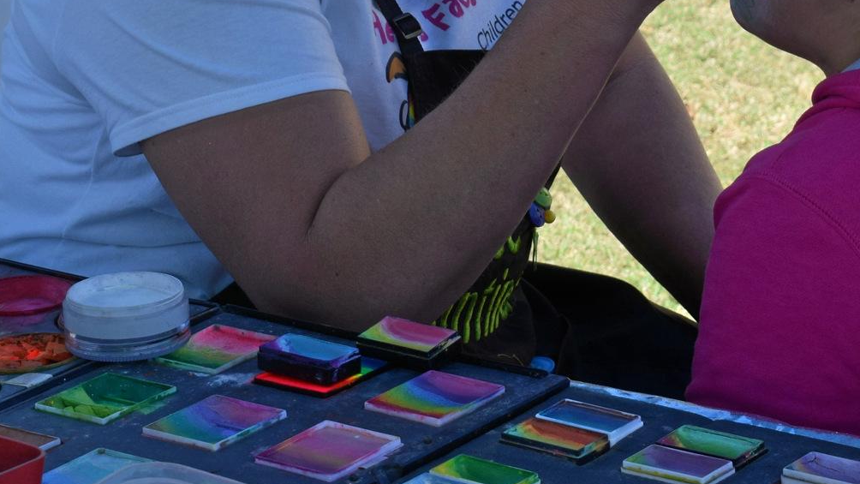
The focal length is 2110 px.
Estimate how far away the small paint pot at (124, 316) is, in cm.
148.6
